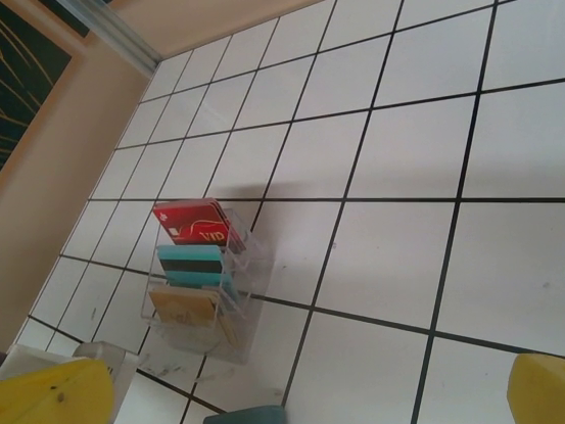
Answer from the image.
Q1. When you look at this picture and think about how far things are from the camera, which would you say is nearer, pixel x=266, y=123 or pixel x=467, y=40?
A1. Pixel x=467, y=40

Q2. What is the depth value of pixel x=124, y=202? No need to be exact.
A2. About 60 centimetres

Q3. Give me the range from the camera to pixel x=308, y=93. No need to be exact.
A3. About 46 centimetres

